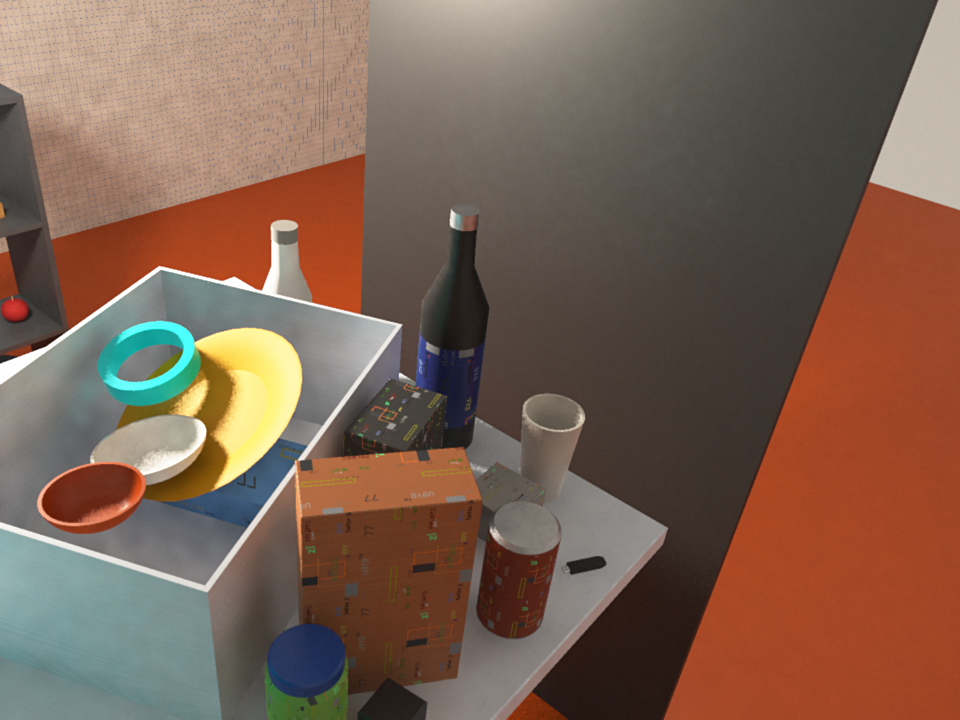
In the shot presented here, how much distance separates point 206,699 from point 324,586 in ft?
0.461

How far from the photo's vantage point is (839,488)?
239.6 cm

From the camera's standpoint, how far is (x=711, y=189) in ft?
3.484

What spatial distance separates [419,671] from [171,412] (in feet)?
1.206

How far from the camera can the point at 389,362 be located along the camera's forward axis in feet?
2.952

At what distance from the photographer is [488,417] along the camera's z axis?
1.494 metres

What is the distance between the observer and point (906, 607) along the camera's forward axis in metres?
2.039

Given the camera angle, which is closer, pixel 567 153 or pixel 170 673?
pixel 170 673

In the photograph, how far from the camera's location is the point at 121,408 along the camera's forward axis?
3.116 ft

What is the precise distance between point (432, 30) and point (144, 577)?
93.4 centimetres

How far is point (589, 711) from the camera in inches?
64.34

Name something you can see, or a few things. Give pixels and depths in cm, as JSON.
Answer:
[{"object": "jar", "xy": [307, 675], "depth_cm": 60.7}]

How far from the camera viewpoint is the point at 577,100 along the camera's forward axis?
1135 mm

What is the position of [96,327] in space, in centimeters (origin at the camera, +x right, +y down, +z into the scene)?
(-40.3, -3.4, 87.1)

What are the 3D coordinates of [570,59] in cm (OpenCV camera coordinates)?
(12.2, -40.5, 111.8)

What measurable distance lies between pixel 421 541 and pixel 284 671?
13.6 centimetres

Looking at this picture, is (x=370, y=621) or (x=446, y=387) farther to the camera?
(x=446, y=387)

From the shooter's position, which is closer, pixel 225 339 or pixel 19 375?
pixel 19 375
